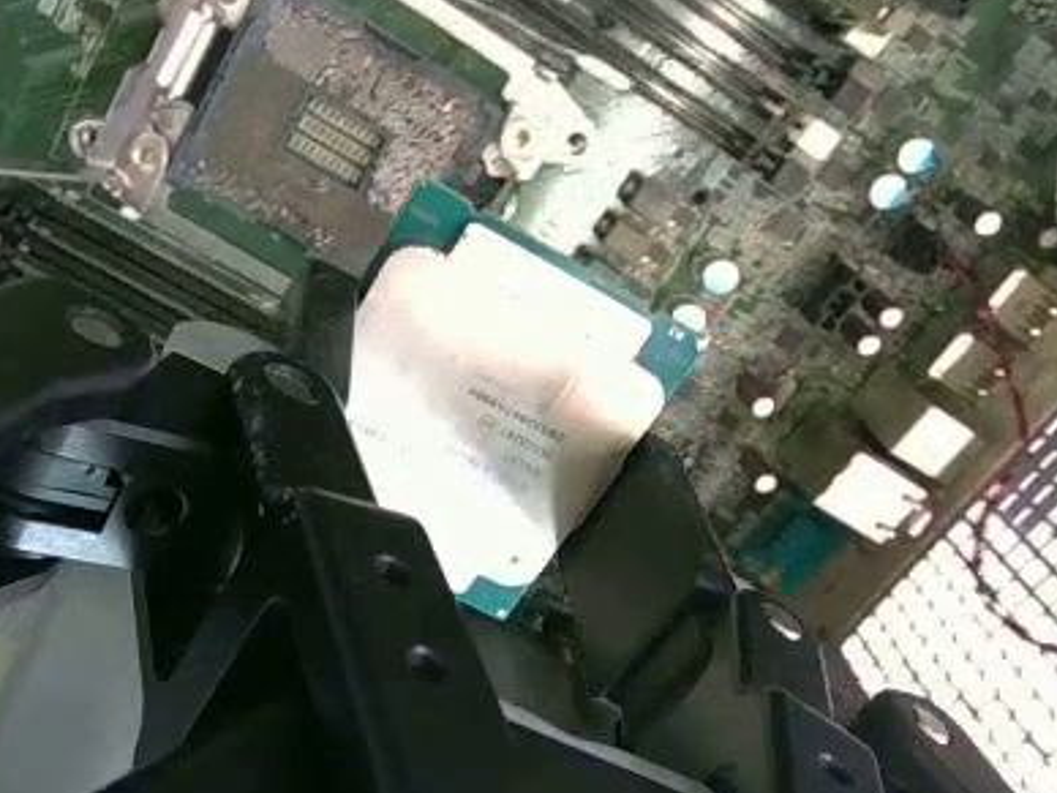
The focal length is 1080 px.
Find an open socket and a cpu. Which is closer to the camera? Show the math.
Open socket: at (325, 115), depth ≈ 24.0 cm
Cpu: at (499, 418), depth ≈ 14.4 cm
Comparison: 14.4 < 24.0
Closer: cpu
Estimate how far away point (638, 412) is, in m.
0.144
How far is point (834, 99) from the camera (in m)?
0.223
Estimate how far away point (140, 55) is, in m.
0.236
